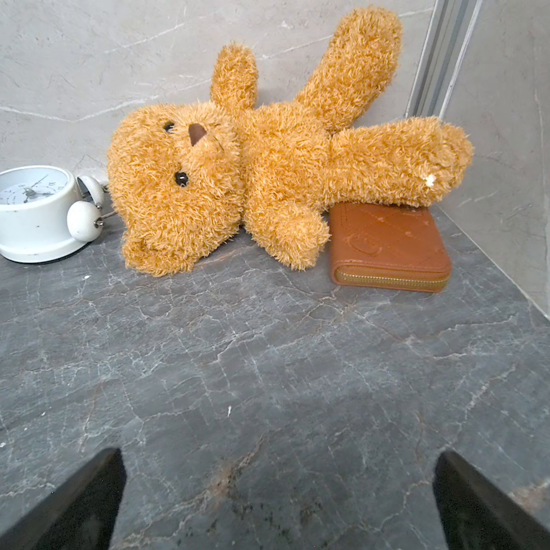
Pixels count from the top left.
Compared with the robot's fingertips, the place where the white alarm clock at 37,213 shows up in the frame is higher.
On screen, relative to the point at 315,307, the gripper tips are lower.
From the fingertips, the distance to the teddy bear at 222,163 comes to 21.4cm.
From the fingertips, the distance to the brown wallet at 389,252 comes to 21.6cm.
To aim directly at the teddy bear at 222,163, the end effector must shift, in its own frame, up.
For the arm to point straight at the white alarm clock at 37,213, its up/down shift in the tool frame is 2.1cm up.
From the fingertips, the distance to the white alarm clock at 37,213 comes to 27.8cm.
